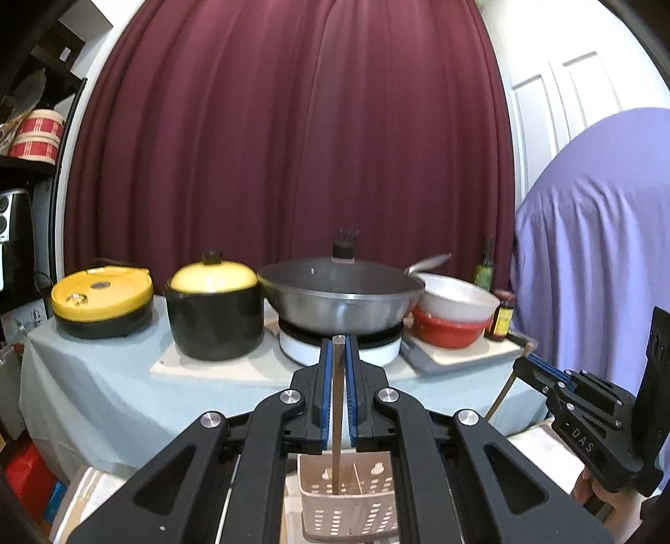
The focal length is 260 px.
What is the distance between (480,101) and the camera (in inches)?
27.08

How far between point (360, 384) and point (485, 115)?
1.04m

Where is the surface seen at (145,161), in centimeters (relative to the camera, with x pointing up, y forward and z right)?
(42.4, 64.3, -68.1)

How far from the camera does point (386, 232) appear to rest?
2.867 feet

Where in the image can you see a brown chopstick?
(336,419)

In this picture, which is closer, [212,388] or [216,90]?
[212,388]

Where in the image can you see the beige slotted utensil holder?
(347, 506)

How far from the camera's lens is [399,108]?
771mm

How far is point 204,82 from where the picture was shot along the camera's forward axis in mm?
628

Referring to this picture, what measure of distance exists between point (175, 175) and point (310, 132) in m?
0.48

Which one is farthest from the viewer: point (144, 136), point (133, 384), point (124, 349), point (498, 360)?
point (144, 136)

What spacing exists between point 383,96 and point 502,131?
0.46m

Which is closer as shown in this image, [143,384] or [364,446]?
[364,446]

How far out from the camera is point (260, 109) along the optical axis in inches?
27.49

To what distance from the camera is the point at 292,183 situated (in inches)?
30.51

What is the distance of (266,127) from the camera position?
72.5 cm

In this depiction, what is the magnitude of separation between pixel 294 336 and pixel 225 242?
0.51m

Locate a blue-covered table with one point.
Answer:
(96,377)

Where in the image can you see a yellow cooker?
[101, 301]

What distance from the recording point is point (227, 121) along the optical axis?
0.69 metres

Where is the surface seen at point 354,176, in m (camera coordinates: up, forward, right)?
(0.343, 0.791, 0.055)
